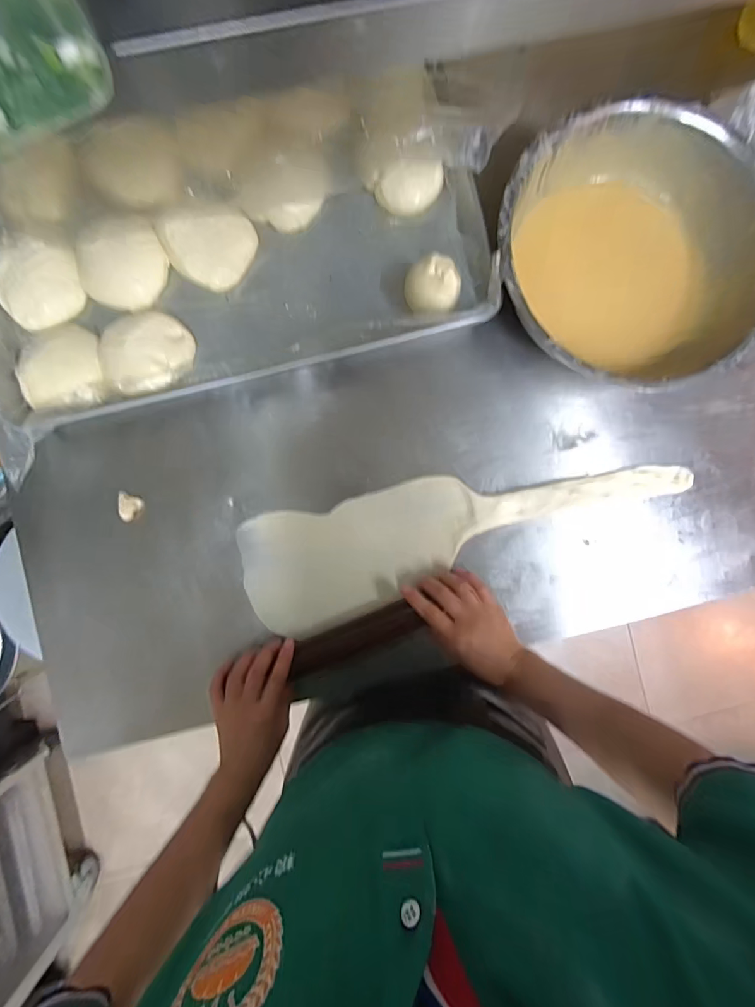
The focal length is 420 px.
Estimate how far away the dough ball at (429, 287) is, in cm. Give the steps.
Endpoints: (433, 252), (433, 314)
Real size ~ 7.5 cm
Size in pixels = 314 - 252 = 62 px
Distance = focal length * real size / size in pixels = 420 * 7.5 / 62 = 50.8 cm
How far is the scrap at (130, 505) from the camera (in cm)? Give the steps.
Endpoints: (125, 492), (125, 523)
Real size ~ 3.7 cm
Size in pixels = 523 - 492 = 31 px
Distance = focal length * real size / size in pixels = 420 * 3.7 / 31 = 50.1 cm
